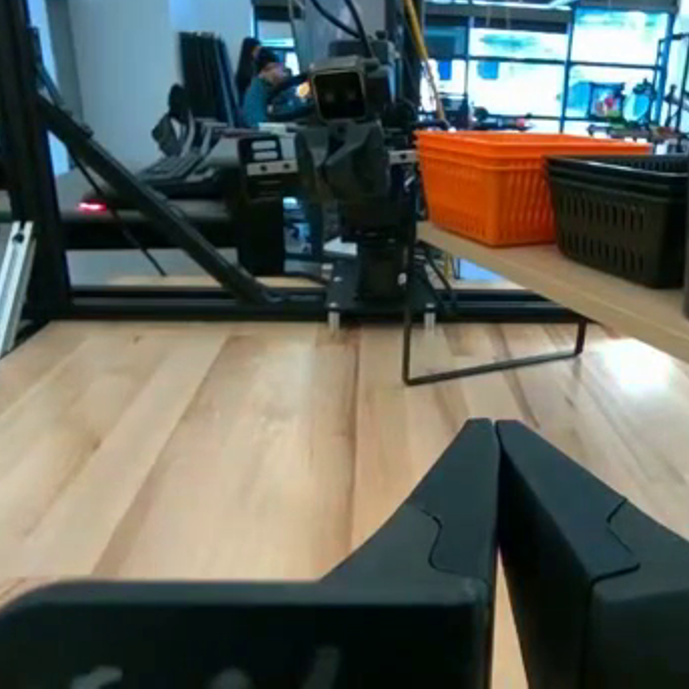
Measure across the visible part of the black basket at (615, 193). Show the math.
Real size ≈ 6.9 cm
Opposite edges: (616, 157), (616, 276)
Size in pixels = 276 − 157 = 119 px
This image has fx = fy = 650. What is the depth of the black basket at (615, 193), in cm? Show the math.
Depth = focal length × real size ÷ size in pixels = 650 × 6.9 ÷ 119 = 37.7 cm
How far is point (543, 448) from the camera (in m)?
0.090
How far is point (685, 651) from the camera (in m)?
0.040
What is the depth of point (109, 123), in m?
4.591
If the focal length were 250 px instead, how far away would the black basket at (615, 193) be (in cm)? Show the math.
Depth = focal length × real size ÷ size in pixels = 250 × 6.9 ÷ 119 = 14.5 cm
